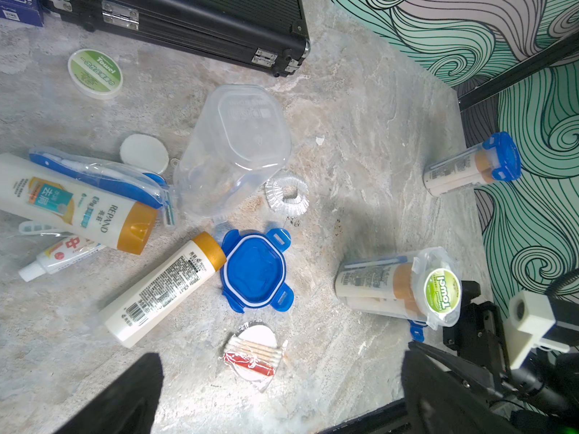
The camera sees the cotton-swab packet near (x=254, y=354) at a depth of 0.284 m.
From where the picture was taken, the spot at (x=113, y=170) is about 0.211 m away.
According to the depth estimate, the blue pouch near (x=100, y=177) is 0.205 m from the camera.
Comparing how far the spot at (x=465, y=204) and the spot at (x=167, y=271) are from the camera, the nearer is the spot at (x=167, y=271).
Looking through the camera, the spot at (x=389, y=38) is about 0.603 m away.
